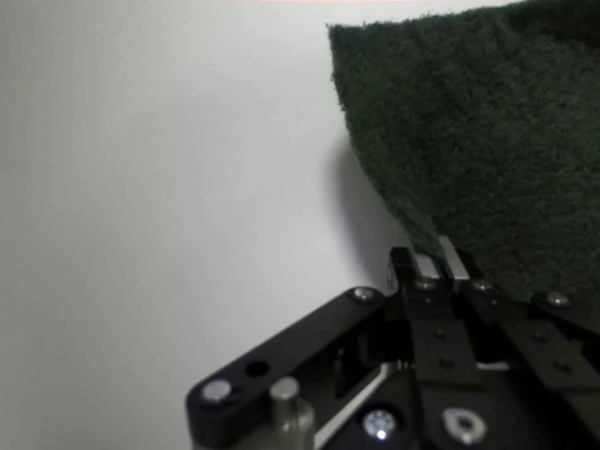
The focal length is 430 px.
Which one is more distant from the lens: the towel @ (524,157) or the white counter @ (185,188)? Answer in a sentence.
Of the towel @ (524,157) and the white counter @ (185,188), the one sitting further away is the white counter.

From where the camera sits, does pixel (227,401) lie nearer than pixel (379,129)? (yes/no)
yes

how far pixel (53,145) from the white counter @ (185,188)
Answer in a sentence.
As the crow flies, pixel (53,145) to the white counter @ (185,188) is 0.064 metres.

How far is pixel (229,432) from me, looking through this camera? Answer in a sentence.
From where the picture was taken, pixel (229,432) is about 0.082 metres away.

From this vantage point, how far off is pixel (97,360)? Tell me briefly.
Measured from the camera, pixel (97,360) is 0.208 metres away.

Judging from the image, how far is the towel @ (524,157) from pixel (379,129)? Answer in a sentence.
The vector from the towel @ (524,157) to pixel (379,129) has a length of 0.057 metres.

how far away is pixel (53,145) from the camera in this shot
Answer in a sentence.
In this image, the depth of pixel (53,145) is roughly 0.203 metres.

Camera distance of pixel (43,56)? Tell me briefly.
From the lens, pixel (43,56) is about 0.200 metres away.

